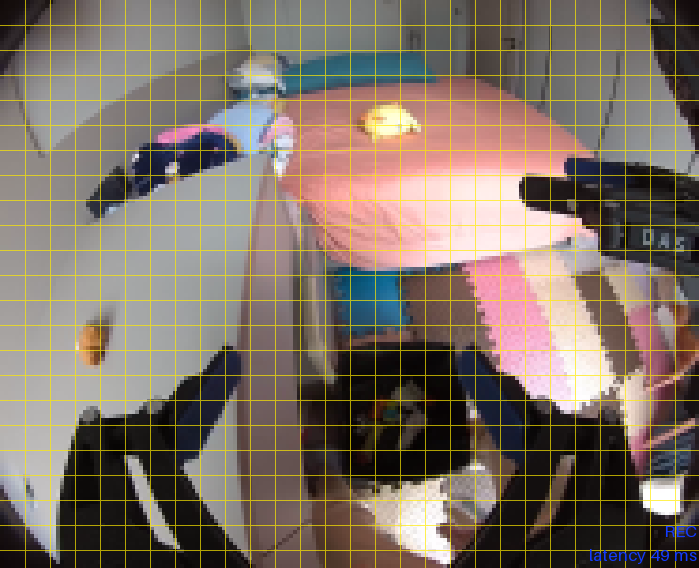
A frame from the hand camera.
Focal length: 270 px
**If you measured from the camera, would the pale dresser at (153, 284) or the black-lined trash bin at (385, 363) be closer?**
the pale dresser

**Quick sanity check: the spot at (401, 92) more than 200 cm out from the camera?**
no

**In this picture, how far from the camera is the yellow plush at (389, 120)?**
87.0 cm

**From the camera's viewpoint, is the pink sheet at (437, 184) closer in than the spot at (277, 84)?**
yes

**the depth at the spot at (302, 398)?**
80.7 cm

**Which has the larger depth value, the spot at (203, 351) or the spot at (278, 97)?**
the spot at (278, 97)

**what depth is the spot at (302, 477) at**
24.6 cm

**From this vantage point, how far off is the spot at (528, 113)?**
111.1 cm

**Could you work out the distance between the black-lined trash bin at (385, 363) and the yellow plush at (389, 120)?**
84.6 cm

